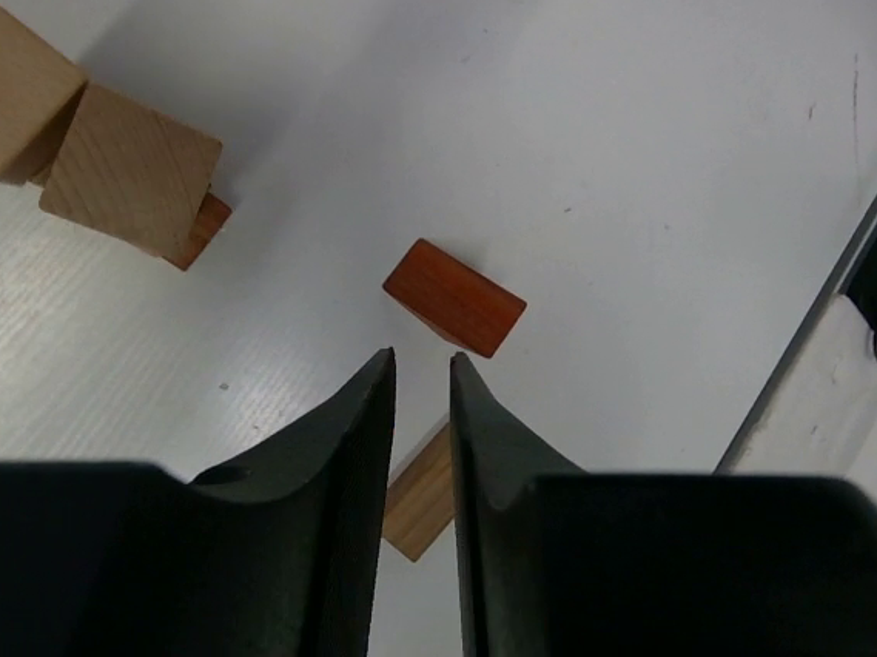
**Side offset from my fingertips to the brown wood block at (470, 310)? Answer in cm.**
1.7 cm to the right

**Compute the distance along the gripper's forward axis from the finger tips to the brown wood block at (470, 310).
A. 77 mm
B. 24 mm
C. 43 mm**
A

